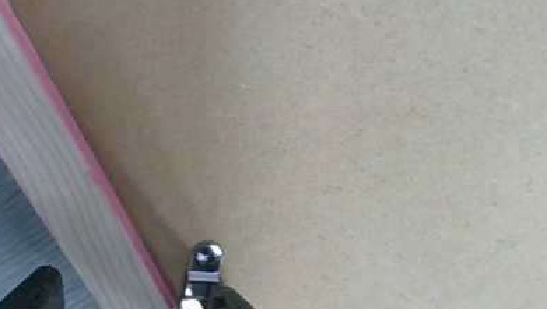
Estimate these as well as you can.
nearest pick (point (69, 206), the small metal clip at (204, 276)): point (69, 206)
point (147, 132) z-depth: 0.124 meters
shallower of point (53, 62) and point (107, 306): point (53, 62)
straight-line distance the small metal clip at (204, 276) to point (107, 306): 0.025 meters
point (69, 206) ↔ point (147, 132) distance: 0.022 meters
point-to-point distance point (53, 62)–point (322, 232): 0.074 meters
